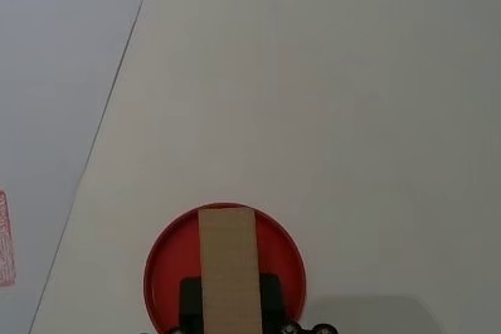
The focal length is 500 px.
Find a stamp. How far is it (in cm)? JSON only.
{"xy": [229, 282], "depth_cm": 15.7}
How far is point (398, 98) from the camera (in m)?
0.236
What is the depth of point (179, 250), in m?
0.205
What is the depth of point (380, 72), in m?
0.241
